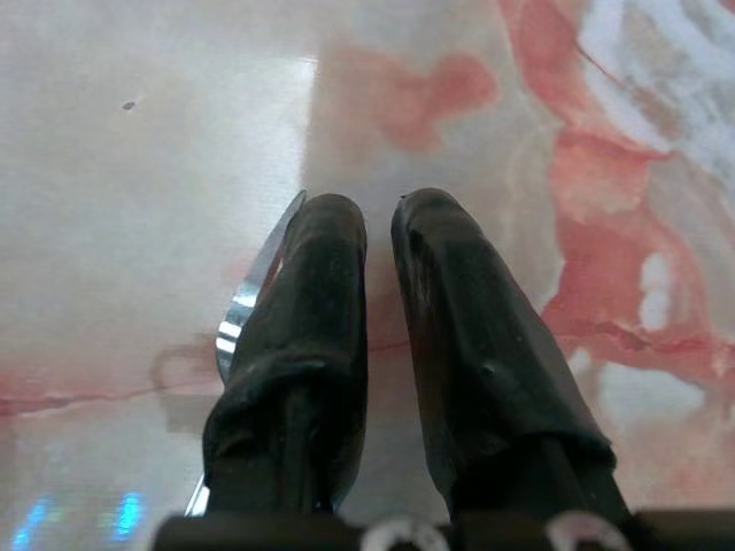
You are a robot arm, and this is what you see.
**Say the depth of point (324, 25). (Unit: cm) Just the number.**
14.1

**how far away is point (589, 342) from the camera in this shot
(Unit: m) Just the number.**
0.135

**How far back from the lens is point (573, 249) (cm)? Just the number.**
14.0

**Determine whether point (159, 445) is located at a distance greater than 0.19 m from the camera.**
Nope.

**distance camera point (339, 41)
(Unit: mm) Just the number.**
140

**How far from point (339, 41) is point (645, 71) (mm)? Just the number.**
107

